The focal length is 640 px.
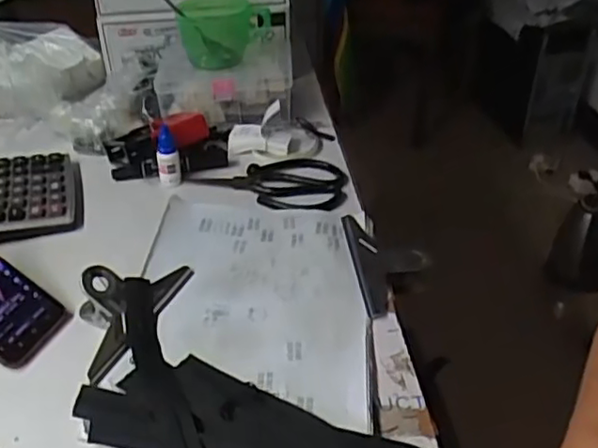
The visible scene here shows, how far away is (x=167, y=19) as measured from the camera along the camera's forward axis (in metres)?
0.892

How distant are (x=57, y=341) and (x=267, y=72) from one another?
489 millimetres

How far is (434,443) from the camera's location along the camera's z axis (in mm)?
455

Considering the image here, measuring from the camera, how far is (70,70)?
35.44 inches

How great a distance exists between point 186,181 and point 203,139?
8.8 cm

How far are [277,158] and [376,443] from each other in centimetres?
41.4

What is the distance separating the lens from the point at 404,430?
46.3 centimetres

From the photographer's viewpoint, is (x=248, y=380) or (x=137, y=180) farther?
(x=137, y=180)

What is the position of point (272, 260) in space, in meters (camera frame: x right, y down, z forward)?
(-0.027, 0.036, 0.618)

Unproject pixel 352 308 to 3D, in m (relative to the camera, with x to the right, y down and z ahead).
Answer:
(0.046, 0.075, 0.566)

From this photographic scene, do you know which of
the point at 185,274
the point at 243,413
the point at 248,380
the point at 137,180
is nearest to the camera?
the point at 243,413

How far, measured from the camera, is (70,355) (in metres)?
0.528

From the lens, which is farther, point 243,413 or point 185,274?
point 185,274

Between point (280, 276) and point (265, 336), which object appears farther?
point (280, 276)

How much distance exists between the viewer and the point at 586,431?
324mm

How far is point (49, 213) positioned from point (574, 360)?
1.829 metres

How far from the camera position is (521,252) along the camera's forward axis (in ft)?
6.597

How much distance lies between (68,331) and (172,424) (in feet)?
0.521

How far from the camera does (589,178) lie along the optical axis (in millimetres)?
2120

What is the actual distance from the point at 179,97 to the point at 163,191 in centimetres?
14.2

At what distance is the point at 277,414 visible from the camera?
1.483 feet

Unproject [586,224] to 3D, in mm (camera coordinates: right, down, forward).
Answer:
(712, 4, 1670)

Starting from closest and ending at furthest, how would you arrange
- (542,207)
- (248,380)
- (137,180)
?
(248,380) < (137,180) < (542,207)
